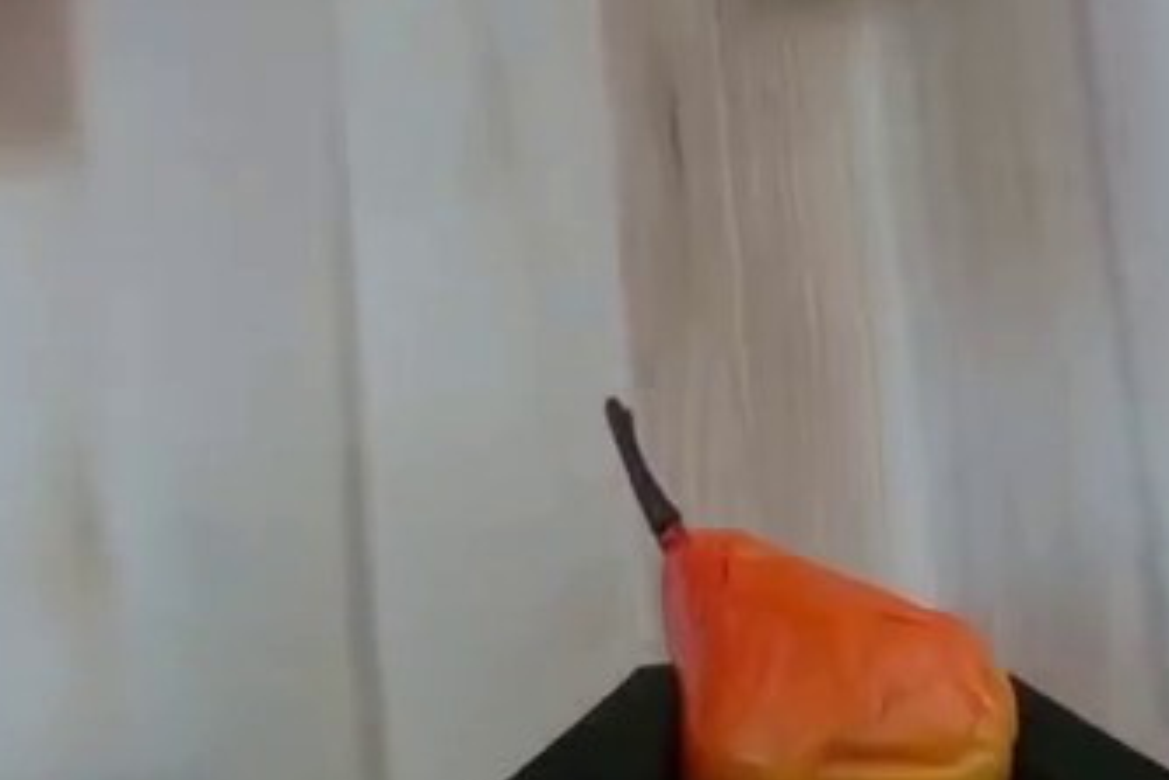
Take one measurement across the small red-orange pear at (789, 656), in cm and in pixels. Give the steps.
Real span ~ 2.3 cm
Endpoints: (680, 676), (966, 626)
Apparent span = sqrt((966 - 680)**2 + (676 - 626)**2) = 290 px
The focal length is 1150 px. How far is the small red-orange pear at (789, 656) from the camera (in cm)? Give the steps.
Distance = focal length * real span / apparent span = 1150 * 2.3 / 290 = 9.1 cm
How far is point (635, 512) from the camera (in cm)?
18.0
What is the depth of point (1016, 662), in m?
0.177
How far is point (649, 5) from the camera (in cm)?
18.5
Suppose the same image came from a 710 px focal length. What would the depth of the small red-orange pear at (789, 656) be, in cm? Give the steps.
Distance = focal length * real span / apparent span = 710 * 2.3 / 290 = 5.6 cm
